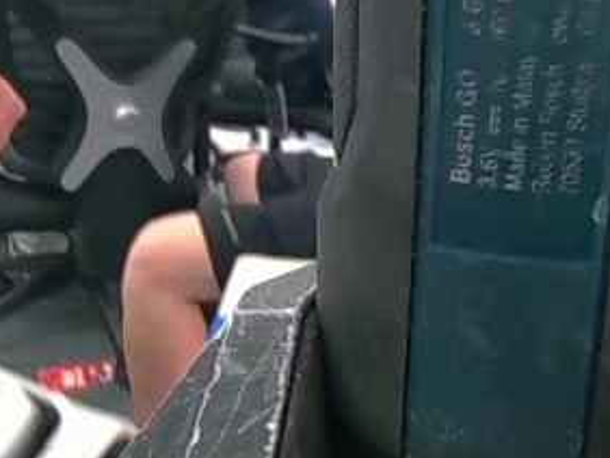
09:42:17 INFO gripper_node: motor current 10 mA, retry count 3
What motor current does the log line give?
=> 10 mA
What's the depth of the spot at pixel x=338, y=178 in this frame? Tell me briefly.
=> Roughly 7.3 cm from the viewpoint.
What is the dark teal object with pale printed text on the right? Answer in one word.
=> Tool
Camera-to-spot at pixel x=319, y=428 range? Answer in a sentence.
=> The camera is 7.9 cm from the spot at pixel x=319, y=428.
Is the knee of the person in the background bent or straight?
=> The knee is bent.
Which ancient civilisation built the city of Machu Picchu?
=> The Inca built Machu Picchu in the 15th century.
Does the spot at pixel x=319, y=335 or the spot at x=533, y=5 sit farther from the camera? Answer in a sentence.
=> That would be the spot at pixel x=319, y=335.
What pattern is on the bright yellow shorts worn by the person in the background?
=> The shorts are black, not bright yellow.
